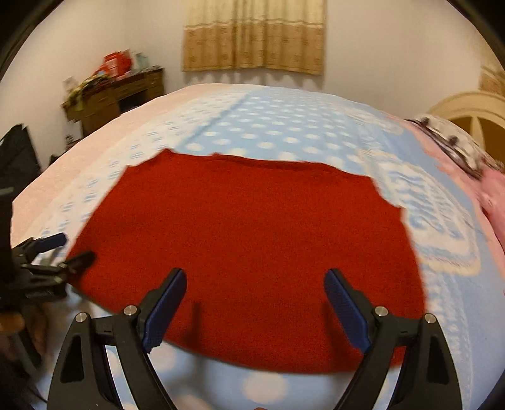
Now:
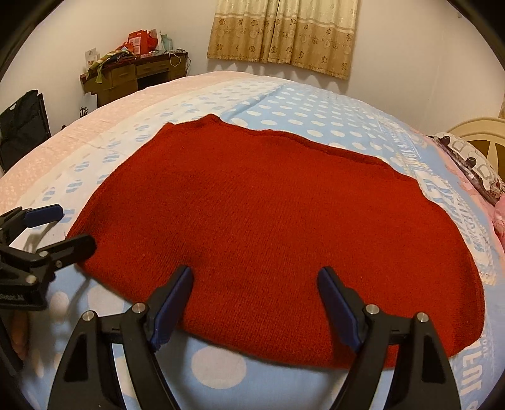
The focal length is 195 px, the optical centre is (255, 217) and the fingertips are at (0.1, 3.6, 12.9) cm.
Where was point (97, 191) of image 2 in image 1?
[79, 232]
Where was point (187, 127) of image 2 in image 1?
[145, 166]
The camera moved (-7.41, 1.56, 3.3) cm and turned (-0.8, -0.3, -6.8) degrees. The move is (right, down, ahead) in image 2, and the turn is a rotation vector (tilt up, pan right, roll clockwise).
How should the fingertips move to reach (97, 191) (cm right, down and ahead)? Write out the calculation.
In image 1: (79, 232)
Lens distortion: too large to triangulate
Depth ≈ 13.7 cm
Right of the camera ≈ -14.9 cm
Down from the camera ≈ -2.4 cm
Offset = (right, down, depth) − fingertips = (-14.9, -2.4, 13.7) − (0.1, 3.6, 12.9) = (-15.0, -6.0, 0.8) cm
Between the fingers? no
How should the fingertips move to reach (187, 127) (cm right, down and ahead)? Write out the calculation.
In image 1: (145, 166)
Lens distortion: too large to triangulate
Depth ≈ 23.5 cm
Right of the camera ≈ -9.2 cm
Down from the camera ≈ -12.3 cm
Offset = (right, down, depth) − fingertips = (-9.2, -12.3, 23.5) − (0.1, 3.6, 12.9) = (-9.3, -15.9, 10.6) cm
Between the fingers? no
